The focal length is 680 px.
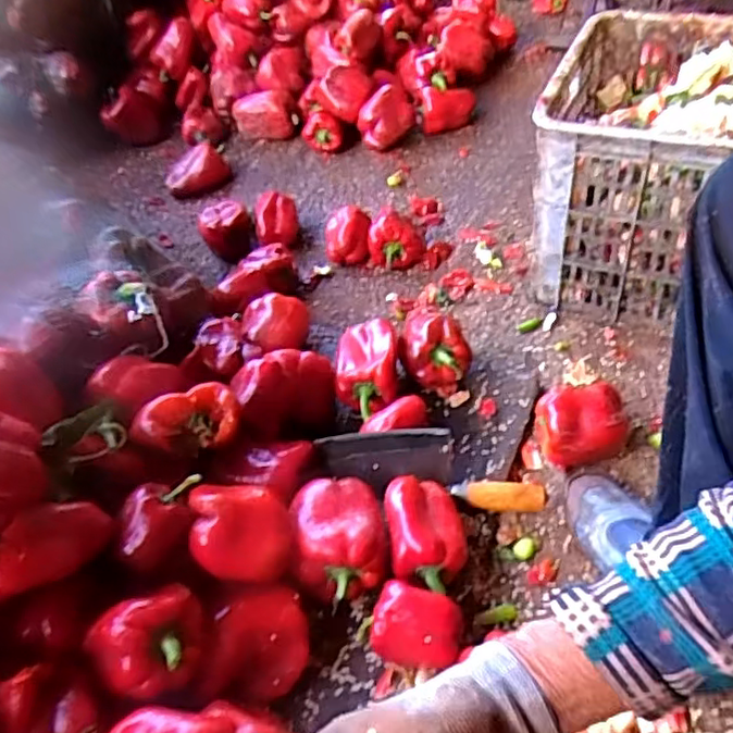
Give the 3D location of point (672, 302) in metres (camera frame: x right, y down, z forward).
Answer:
(0.404, -0.084, 0.893)

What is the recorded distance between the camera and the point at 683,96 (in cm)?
90.7

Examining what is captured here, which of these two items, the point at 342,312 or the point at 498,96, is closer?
the point at 342,312

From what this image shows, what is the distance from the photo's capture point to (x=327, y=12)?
1.587m

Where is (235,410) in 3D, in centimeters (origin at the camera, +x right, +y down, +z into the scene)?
(-14.0, 4.7, 72.1)

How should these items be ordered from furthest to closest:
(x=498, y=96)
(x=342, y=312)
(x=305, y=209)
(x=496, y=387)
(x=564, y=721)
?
(x=498, y=96)
(x=305, y=209)
(x=342, y=312)
(x=496, y=387)
(x=564, y=721)

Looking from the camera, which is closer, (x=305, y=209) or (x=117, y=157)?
(x=305, y=209)

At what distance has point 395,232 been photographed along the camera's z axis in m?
1.072

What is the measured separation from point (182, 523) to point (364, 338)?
0.351 meters

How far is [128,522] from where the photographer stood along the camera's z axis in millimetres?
622

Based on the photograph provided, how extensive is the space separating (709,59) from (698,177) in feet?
0.870

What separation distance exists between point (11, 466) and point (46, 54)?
122.8 cm

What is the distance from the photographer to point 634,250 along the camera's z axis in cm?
86.2

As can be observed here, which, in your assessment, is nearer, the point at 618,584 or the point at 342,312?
the point at 618,584

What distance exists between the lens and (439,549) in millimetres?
667

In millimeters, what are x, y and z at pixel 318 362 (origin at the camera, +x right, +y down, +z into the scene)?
(-60, -5, 845)

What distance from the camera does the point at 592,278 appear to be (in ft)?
3.032

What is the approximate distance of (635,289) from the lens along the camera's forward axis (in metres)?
0.910

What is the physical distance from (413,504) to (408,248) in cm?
51.9

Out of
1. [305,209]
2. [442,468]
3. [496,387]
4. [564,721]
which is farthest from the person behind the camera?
[305,209]

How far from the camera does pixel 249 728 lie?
22.14 inches

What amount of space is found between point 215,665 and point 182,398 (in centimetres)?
25.9

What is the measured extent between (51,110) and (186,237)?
1.564 feet
